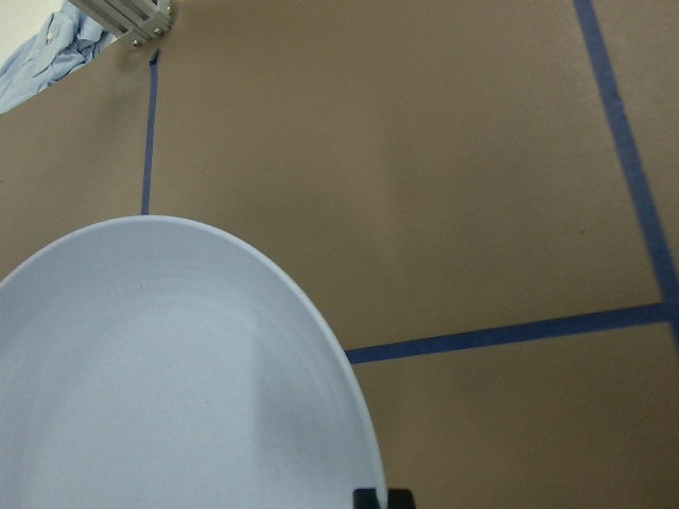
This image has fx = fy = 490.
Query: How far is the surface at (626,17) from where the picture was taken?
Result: 11.8 inches
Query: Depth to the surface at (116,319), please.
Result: 8.2 inches
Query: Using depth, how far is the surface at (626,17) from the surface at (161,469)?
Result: 13.9 inches
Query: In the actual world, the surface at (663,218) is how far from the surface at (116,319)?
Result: 10.9 inches
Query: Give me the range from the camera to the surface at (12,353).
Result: 8.4 inches
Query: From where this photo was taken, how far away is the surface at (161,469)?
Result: 7.5 inches
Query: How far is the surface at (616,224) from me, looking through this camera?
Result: 10.7 inches
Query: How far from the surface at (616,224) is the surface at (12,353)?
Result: 12.1 inches
